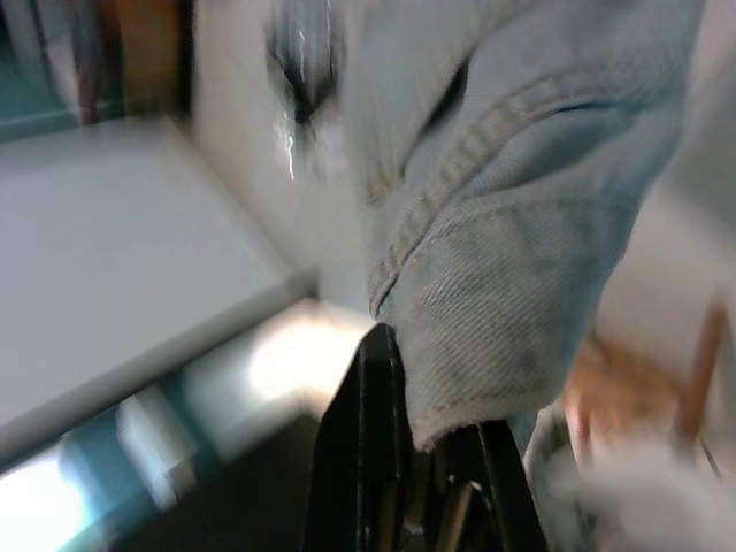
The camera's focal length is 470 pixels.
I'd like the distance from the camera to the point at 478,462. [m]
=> The depth of the point at 478,462 is 0.067 m.
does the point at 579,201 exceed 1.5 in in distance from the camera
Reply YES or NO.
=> YES
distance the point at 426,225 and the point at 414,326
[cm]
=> A string stretched from the point at 426,225 to the point at 414,326 would measure 2.7 cm.
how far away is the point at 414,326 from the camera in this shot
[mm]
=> The point at 414,326 lies at roughly 78 mm from the camera.
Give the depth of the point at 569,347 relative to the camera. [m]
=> The point at 569,347 is at a depth of 0.078 m.
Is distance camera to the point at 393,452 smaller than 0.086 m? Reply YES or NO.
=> YES
